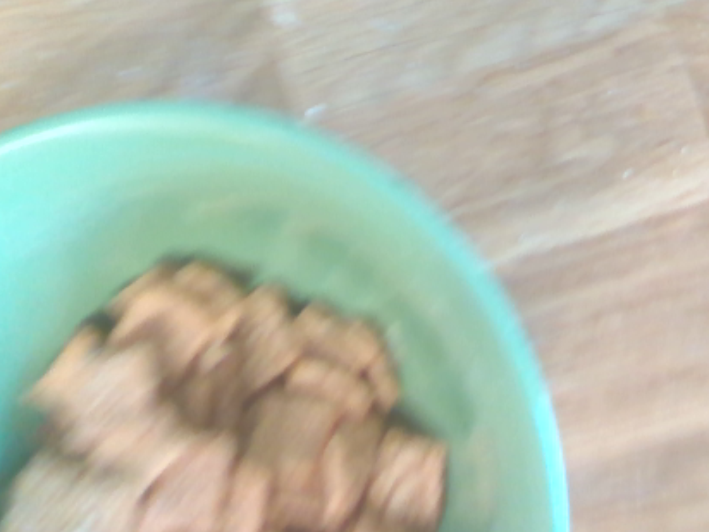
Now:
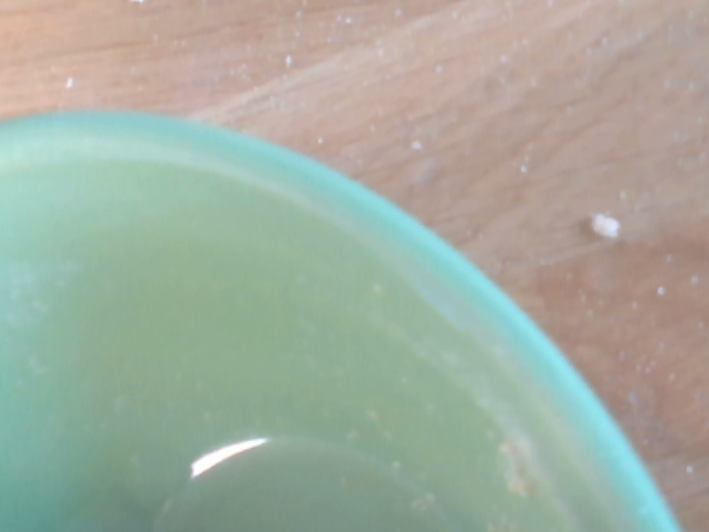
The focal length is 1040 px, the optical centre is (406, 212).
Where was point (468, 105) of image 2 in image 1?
out of view
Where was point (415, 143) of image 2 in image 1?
out of view
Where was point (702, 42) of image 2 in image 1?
out of view
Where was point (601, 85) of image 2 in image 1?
out of view
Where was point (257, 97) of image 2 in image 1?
out of view
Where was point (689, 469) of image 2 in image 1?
out of view
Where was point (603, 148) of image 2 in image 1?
out of view
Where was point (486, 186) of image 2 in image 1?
out of view
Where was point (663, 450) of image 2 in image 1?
out of view
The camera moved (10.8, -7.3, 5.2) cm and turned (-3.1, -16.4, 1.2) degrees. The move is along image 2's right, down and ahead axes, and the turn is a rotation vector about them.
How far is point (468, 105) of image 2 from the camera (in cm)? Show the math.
In image 1: out of view, so can't triangulate
Depth by eye ≈ 17.3 cm
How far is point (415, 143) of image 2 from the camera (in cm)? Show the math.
In image 1: out of view, so can't triangulate
Depth by eye ≈ 17.6 cm
